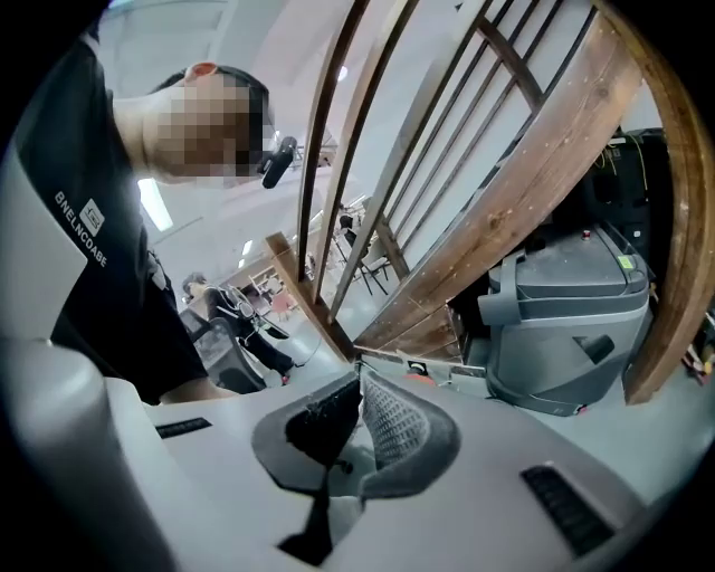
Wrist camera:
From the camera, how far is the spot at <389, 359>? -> 1.326 metres
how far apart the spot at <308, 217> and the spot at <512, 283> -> 0.939 metres
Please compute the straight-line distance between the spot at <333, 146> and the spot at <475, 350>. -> 6.221 metres
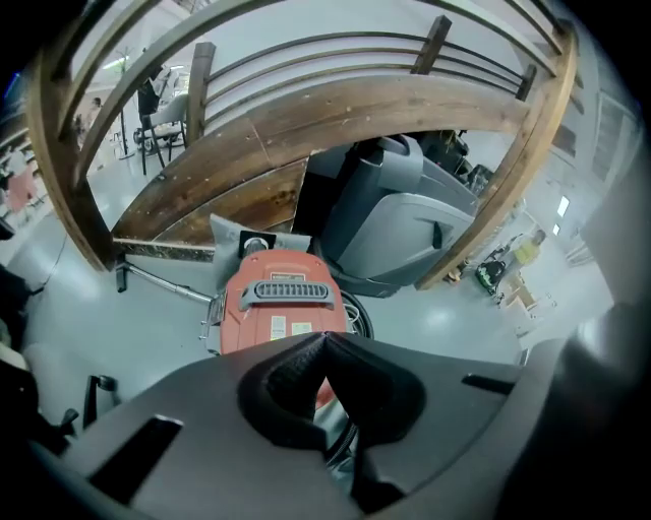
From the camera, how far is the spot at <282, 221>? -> 0.616 metres
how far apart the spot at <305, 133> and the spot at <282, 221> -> 0.342 metres
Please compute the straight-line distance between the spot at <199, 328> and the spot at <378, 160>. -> 0.922 metres
